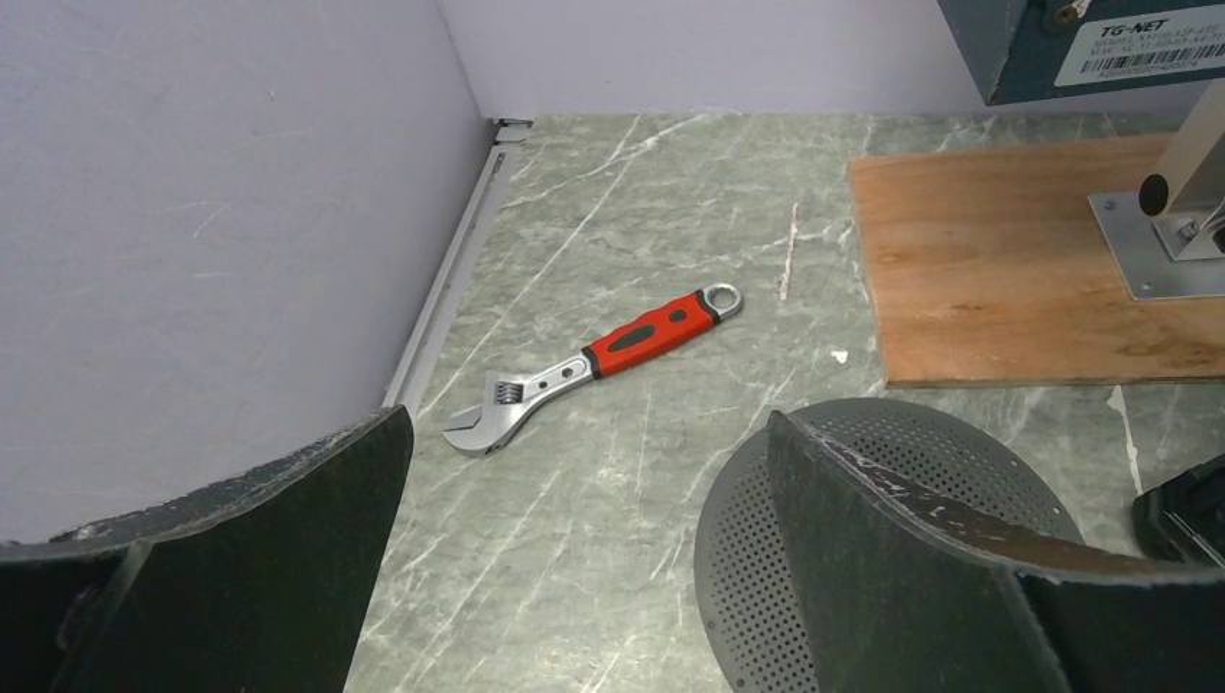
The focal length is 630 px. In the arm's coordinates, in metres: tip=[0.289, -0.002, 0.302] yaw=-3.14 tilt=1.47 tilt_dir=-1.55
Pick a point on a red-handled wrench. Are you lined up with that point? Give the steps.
Red-handled wrench: pixel (478, 429)
Spot straight below the gripper: (669, 632)
Offset right in the picture ≈ -0.138 m
Offset up in the picture ≈ 0.142 m
Picture right, in the arm's axes = (cos(yaw), sin(yaw)) = (cos(-3.14), sin(-3.14)) = (-1.000, -0.002)
Picture up, in the arm's axes = (-sin(yaw), cos(yaw)) = (0.002, -1.000)
Move = offset right * picture right + offset up * picture up = -0.138 * (-1.000, -0.002) + 0.142 * (0.002, -1.000) = (0.138, -0.142) m
New position = tip + move = (0.289, -0.002) + (0.138, -0.142) = (0.427, -0.144) m
Distance to move = sqrt(0.138^2 + (-0.142)^2) = 0.198 m
Lined up (within 0.02 m)? 0.198 >= 0.02, so no
